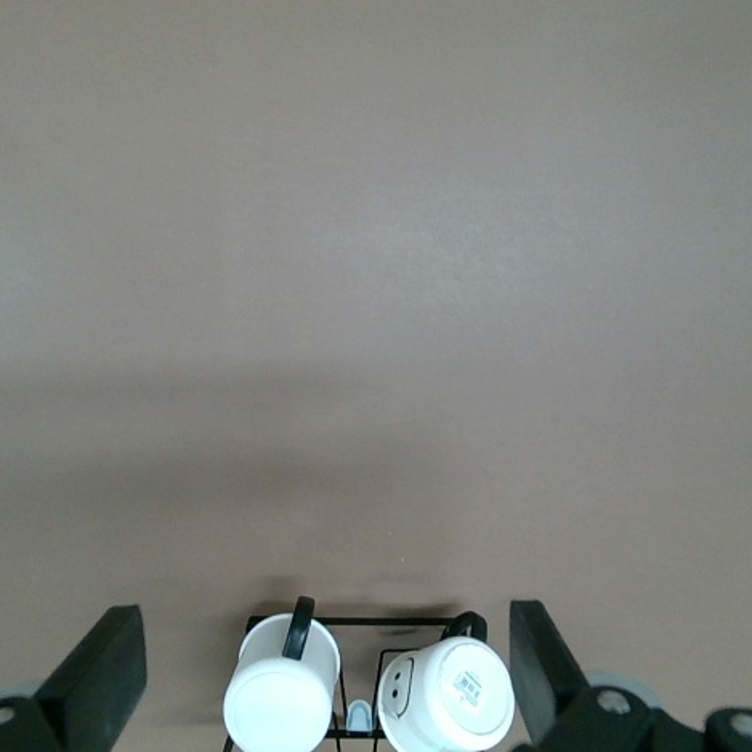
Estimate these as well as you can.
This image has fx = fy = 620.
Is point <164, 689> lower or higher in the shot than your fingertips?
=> In the shot, point <164, 689> appears lower than the fingertips.
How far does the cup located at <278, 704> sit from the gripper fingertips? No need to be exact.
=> Around 0.38 m to the cup located at <278, 704>.
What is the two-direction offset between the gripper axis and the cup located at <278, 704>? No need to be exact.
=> It's 0.06 m left and 0.23 m down in the gripper's frame.
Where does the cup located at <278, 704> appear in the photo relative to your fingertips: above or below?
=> In the photo, the cup located at <278, 704> is below the fingertips.
